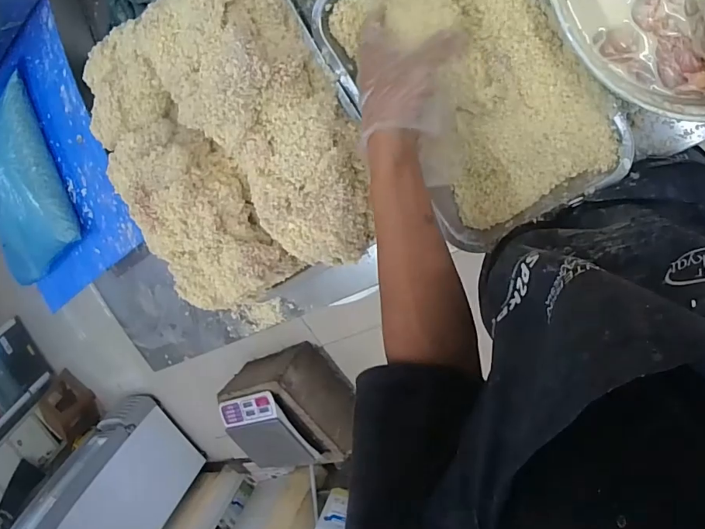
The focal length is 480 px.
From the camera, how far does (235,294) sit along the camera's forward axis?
0.516 meters

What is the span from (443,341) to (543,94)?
0.774 feet

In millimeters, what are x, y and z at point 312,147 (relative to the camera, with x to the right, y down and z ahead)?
(-39, -106, 439)

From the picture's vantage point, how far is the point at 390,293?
399 mm

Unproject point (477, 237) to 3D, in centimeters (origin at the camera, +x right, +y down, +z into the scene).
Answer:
(12.7, -2.7, 47.6)

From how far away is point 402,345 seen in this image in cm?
39.5

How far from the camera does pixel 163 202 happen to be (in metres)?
0.484

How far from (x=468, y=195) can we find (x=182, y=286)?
0.330 m

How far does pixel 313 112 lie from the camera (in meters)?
0.432

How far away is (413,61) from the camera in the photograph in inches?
13.85

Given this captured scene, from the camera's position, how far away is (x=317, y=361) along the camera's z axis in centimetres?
180.6

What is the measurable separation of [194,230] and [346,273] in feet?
0.725

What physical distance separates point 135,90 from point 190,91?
0.302 ft

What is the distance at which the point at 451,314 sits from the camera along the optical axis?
1.290ft

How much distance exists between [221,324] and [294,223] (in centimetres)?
32.9

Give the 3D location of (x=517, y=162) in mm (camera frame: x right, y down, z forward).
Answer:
(160, -99, 439)

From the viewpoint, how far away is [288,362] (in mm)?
1736
